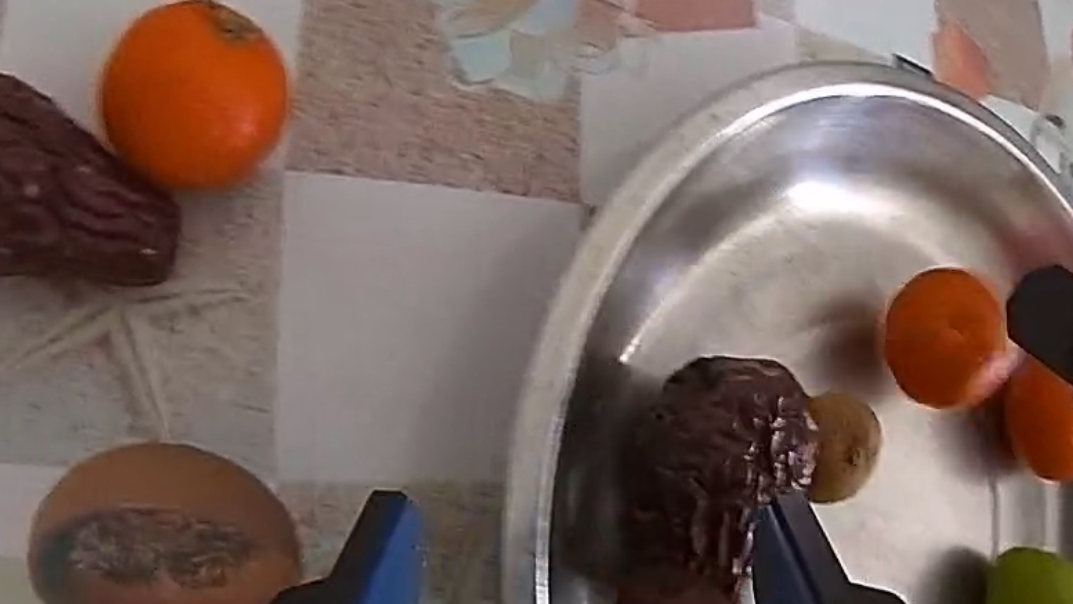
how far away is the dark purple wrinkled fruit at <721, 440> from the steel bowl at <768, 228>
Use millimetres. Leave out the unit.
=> 66
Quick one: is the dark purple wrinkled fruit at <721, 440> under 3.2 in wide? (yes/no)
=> Yes.
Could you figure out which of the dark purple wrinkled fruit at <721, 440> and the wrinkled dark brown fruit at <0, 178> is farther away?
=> dark purple wrinkled fruit
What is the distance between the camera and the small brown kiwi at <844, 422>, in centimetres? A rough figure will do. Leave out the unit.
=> 17
